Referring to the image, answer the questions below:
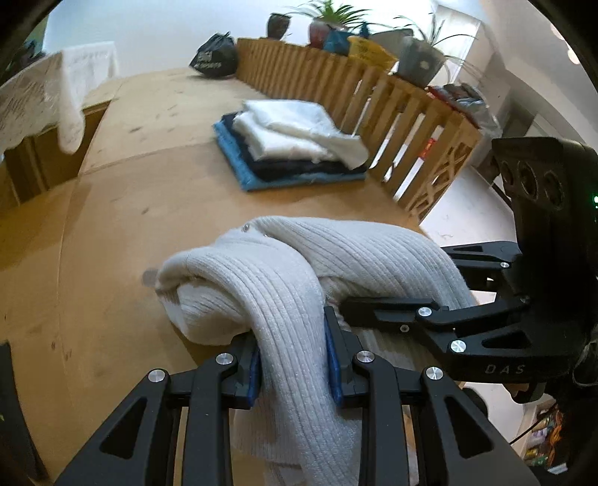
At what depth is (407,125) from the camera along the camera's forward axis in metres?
0.437

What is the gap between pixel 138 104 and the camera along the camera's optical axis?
1.825ft

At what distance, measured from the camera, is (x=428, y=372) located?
0.209 feet

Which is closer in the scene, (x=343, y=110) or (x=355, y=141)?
(x=355, y=141)

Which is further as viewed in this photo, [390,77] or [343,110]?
[343,110]

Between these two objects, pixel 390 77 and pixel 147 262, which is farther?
pixel 390 77

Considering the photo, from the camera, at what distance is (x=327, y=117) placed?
479mm

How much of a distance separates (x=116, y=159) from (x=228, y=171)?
271mm

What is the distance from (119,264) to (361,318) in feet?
0.961

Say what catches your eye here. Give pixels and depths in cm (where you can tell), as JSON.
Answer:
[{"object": "white cardigan", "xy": [283, 299], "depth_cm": 10.0}, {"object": "small metal buttons", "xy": [246, 227]}]

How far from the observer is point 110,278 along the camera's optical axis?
0.729 ft

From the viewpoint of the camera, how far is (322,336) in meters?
0.097

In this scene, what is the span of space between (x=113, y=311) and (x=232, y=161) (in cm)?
33.4

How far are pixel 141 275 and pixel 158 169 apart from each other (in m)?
0.235

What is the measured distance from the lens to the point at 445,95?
38.9cm

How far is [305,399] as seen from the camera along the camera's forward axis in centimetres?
8.1

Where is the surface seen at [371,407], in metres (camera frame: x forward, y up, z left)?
(0.053, -0.044, -0.022)

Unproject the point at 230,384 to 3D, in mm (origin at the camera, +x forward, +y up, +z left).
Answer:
(70, -46, 23)
